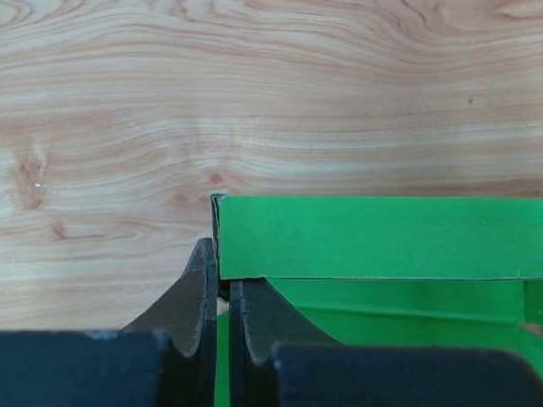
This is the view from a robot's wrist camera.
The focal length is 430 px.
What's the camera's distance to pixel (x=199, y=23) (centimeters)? It's 21.8 cm away.
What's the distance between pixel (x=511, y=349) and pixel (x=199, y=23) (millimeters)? I get 204 mm.
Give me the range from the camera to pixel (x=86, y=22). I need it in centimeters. Pixel (x=86, y=22) sits about 21.8 cm away.
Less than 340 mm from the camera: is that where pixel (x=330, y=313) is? yep
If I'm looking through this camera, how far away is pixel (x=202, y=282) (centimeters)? That's 10.3 cm.
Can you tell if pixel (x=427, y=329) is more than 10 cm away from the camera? yep
